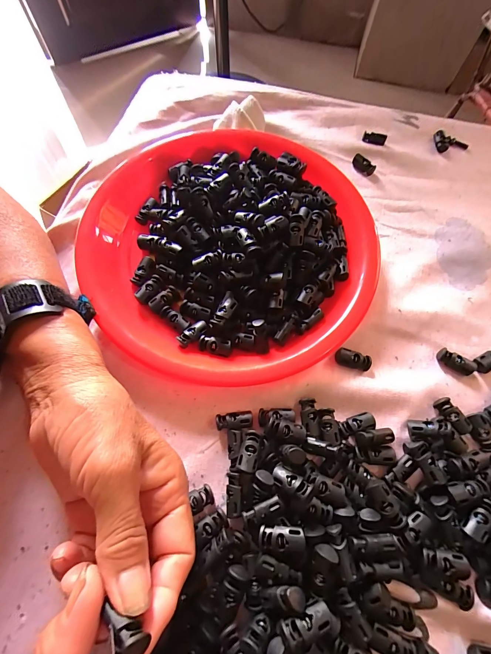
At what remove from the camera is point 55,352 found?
0.180 metres

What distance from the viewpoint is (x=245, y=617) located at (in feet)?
0.557

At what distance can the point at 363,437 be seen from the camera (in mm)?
206

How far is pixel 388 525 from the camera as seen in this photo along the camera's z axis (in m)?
0.182

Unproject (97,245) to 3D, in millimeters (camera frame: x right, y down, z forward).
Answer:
(-131, -72, 255)

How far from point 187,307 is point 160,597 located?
0.600 ft

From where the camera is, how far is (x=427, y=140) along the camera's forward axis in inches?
14.03

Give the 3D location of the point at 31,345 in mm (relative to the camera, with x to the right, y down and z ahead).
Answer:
(-136, 12, 183)

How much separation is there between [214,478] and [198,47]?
5.693ft

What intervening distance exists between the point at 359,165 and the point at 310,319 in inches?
8.40

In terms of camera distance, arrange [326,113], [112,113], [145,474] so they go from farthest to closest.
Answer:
[112,113]
[326,113]
[145,474]

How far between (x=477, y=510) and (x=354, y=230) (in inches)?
9.06

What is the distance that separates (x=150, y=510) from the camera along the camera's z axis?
0.165 metres

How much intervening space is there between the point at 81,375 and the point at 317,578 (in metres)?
0.183

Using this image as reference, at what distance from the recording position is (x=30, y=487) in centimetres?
20.1

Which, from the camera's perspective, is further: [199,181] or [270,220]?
[199,181]

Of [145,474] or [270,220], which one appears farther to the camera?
[270,220]

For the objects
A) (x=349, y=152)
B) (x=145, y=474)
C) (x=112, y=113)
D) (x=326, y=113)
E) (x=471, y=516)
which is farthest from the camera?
(x=112, y=113)

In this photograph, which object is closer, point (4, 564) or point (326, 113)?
point (4, 564)

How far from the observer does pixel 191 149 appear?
11.23 inches

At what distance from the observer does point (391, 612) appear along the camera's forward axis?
0.570 ft

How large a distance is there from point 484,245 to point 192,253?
0.286 m

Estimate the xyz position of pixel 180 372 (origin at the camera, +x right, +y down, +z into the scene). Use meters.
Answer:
(-0.048, 0.034, 0.214)
